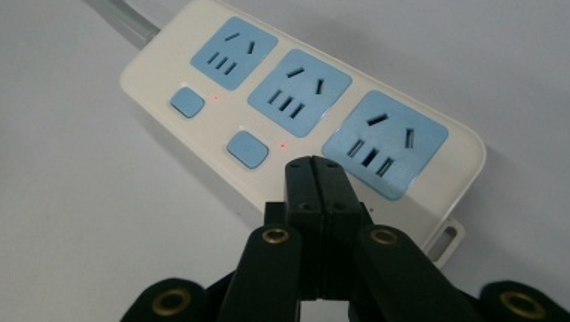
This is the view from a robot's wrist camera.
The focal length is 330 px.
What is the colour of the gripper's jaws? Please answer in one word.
Black

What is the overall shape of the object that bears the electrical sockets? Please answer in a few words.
A rectangle with rounded corners

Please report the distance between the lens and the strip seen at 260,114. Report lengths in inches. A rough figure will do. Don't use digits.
five inches

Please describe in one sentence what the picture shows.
A black robotic gripper is positioned in front of a white power strip with blue socket panels and switches, which rests on a plain, pale surface.

